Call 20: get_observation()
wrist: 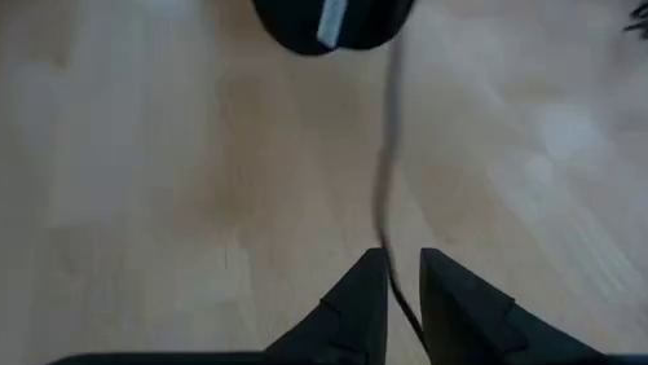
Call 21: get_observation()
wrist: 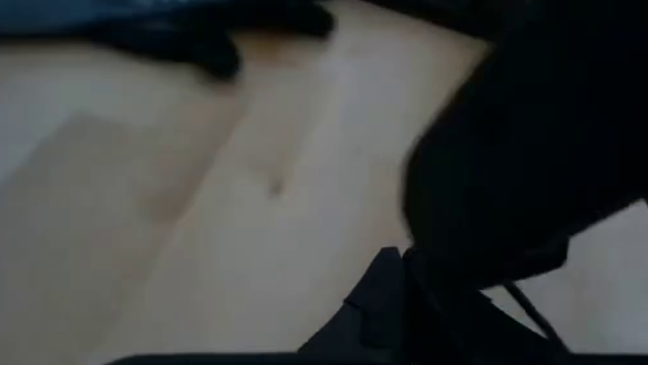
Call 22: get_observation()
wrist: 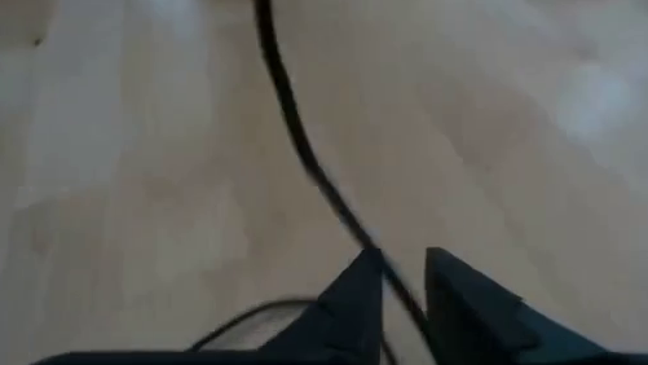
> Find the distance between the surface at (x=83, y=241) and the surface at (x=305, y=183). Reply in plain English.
My estimate is 85 mm.
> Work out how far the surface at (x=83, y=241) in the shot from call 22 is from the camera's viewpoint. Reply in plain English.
Estimated at 164 mm.
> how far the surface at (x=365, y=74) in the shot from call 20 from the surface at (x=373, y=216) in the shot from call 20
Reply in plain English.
About 111 mm, straight-line.
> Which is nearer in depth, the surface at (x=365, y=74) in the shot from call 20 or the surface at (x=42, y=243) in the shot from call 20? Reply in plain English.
The surface at (x=42, y=243) in the shot from call 20, it seems.
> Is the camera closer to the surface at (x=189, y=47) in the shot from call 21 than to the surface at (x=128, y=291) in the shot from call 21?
No.
